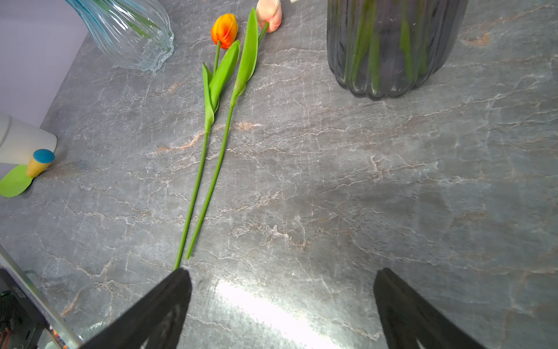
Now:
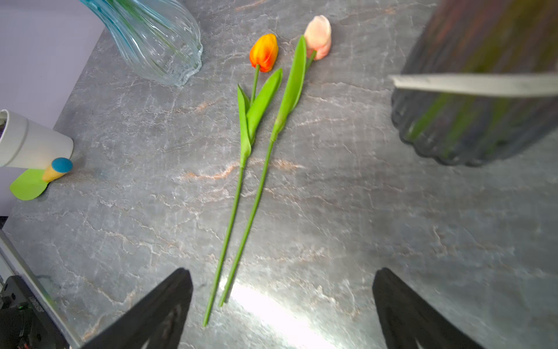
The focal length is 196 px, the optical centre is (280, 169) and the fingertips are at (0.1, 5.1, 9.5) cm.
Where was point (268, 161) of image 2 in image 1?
[229, 124]
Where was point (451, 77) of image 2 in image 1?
out of view
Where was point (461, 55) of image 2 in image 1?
out of view
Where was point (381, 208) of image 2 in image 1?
[326, 148]
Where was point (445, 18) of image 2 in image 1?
out of view
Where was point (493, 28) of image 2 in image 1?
out of view
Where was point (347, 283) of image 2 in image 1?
[298, 218]
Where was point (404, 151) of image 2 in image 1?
[345, 97]
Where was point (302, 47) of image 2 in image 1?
[254, 18]
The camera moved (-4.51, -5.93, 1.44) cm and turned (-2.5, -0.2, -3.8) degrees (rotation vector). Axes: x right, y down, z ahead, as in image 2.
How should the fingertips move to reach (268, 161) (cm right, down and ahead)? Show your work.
Same point in image 1: (229, 124)
Lens distortion: small
Without the rotation = (229, 124) rotated by (2.5, 0.2, 3.8) degrees = (233, 112)
Parallax in y = 112 - 161 = -49 px
Pixels from centre = 112 - 169 = -57 px
Depth = (focal length · move down - pixels from centre · move ahead) / parallax = (196 · (-5.93) - (-57) · 1.44) / (-49) = (-1162.28 - (-82.08)) / (-49) = -1080.2 / (-49) = 22.0 cm
Right of the camera = (x - centre x) · depth / focal length = (268 - 280) · 22.0 / 196 = -1.3 cm
Down from the camera = (y - centre y) · depth / focal length = (161 - 169) · 22.0 / 196 = -0.9 cm
From the fingertips = (right, down, depth) - fingertips = (-1.3, -0.9, 22.0) - (0.1, 5.1, 9.5) = (-1.4, -6.0, 12.5) cm
Is that point where the fingertips would close? no
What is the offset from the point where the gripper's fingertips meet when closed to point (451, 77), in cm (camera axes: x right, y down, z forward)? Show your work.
Same point in image 1: out of view, so can't triangulate
Estimated depth ≈ 7.9 cm
Right of the camera ≈ 6.9 cm
Down from the camera ≈ -3.5 cm
From the fingertips = (right, down, depth) - fingertips = (6.9, -3.5, 7.9) - (0.1, 5.1, 9.5) = (6.8, -8.6, -1.6) cm
Is that point where the fingertips would close? no
